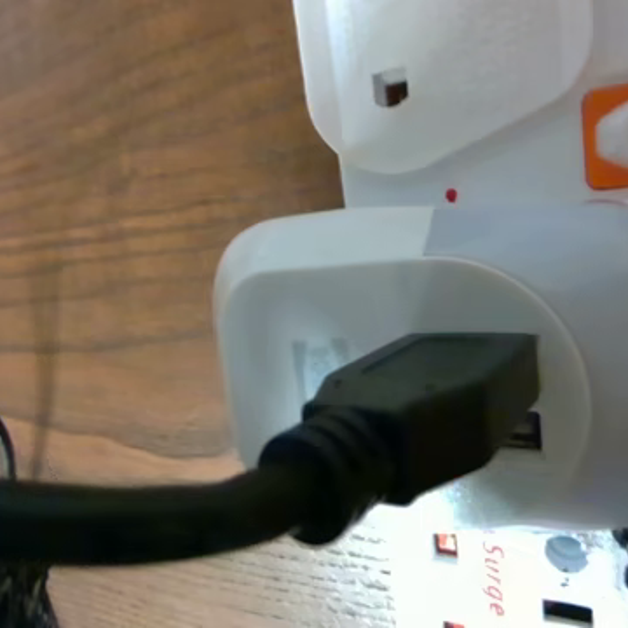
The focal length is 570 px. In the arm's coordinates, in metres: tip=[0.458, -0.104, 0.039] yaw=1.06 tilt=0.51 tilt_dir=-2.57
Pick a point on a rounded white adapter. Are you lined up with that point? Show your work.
Rounded white adapter: pixel (498, 293)
Spot straight below the gripper: (405, 414)
Error right in the picture: about 0.029 m
Error up in the picture: about 0.042 m
Picture right, in the arm's axes = (cos(yaw), sin(yaw)) = (cos(1.06), sin(1.06)) = (0.489, 0.872)
Picture up, in the arm's axes = (-sin(yaw), cos(yaw)) = (-0.872, 0.489)
Move = error right * picture right + error up * picture up = 0.029 * (0.489, 0.872) + 0.042 * (-0.872, 0.489) = (-0.022, 0.046) m
Target = tip + move = (0.458, -0.104) + (-0.022, 0.046) = (0.436, -0.058) m
Distance to move = sqrt((-0.022)^2 + 0.046^2) = 0.051 m
Lined up (within 0.02 m)? 0.051 >= 0.02, so no
